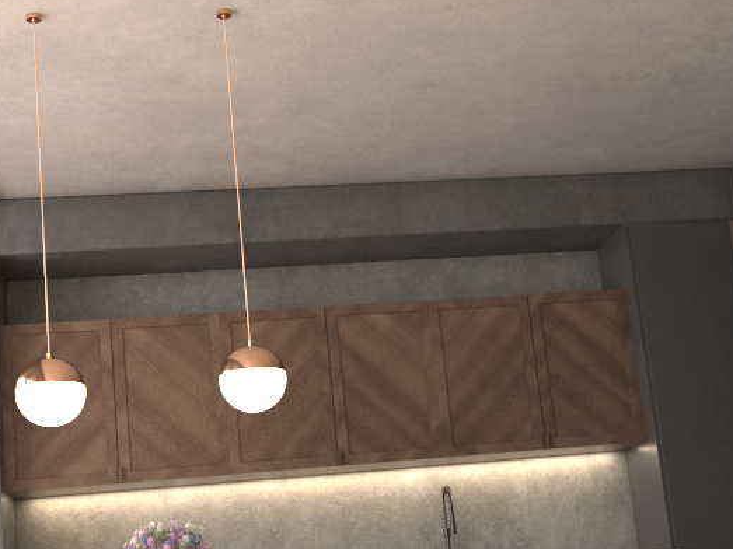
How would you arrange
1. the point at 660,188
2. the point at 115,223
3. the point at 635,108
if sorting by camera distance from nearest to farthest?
the point at 635,108
the point at 115,223
the point at 660,188

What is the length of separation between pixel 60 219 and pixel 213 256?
831mm

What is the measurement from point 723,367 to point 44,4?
4.06 meters

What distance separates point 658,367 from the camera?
6.66 metres

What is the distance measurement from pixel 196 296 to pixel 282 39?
2.26 metres

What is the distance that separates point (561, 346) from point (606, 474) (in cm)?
82

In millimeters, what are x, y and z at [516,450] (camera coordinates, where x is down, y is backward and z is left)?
(945, -6587, -805)

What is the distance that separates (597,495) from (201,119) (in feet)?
10.2

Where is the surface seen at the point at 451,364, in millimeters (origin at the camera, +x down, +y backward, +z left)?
(491, -6677, -463)

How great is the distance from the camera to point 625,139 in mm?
6489

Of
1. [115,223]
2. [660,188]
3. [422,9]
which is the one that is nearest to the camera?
[422,9]

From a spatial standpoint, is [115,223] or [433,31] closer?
[433,31]

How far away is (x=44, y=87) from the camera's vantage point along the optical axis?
525 centimetres

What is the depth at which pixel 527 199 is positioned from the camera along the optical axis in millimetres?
6857

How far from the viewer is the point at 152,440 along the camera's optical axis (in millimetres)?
6340

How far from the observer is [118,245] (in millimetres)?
6461

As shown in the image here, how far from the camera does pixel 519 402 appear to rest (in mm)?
6671

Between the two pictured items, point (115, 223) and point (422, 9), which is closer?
point (422, 9)

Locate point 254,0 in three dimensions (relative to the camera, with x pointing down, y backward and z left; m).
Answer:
(-1.02, -4.72, 0.42)

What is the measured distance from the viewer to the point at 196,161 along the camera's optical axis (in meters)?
6.21

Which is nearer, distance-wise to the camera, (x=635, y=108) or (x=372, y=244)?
(x=635, y=108)

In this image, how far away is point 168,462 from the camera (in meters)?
6.32

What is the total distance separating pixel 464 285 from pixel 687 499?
5.72 ft
